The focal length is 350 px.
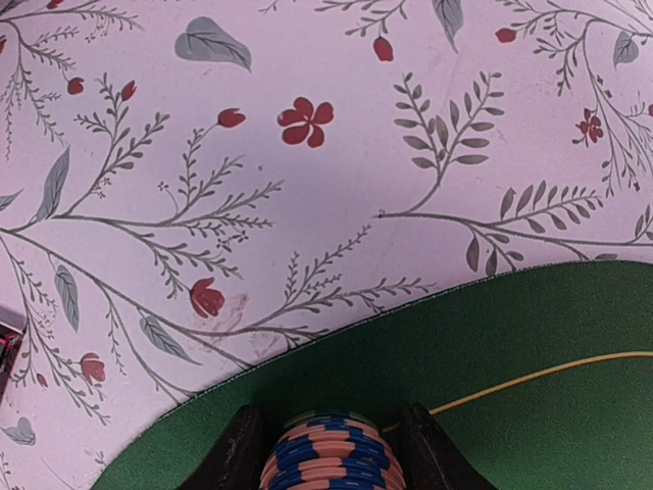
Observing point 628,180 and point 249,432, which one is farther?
point 628,180

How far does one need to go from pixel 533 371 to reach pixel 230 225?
0.108m

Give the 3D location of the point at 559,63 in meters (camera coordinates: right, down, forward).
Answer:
(0.090, -0.070, 0.103)

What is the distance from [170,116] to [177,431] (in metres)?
0.102

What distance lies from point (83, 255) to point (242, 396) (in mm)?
71

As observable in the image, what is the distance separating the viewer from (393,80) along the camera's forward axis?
101 millimetres

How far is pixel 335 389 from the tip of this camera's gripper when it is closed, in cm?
1.0

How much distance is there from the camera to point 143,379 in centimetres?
9.7

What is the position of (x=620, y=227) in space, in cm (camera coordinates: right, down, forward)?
(11.2, -0.6, 10.1)

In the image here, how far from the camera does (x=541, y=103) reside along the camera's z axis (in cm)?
10.2

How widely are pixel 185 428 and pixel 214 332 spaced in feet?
0.115

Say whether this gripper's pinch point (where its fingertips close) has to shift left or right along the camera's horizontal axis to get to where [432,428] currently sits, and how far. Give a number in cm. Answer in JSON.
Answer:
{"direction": "right", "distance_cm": 2.4}

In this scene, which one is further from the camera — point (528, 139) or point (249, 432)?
point (528, 139)

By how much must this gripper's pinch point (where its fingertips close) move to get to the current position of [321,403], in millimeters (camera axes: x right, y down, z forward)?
(-3, -5, 2)

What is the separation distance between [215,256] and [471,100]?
0.095 m

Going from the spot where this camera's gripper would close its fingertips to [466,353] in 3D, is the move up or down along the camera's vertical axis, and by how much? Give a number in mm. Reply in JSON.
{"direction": "up", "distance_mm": 19}

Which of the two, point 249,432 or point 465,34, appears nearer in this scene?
point 249,432

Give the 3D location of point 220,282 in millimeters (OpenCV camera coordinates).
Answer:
(-31, 11, 98)

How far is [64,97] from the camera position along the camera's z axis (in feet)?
0.325

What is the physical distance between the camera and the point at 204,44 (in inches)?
3.95

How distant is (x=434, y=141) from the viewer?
100mm

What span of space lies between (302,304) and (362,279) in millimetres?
19

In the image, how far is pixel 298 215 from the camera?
0.099 meters

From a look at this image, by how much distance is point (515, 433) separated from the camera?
0.315 feet

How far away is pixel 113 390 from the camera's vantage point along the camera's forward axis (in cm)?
9.6
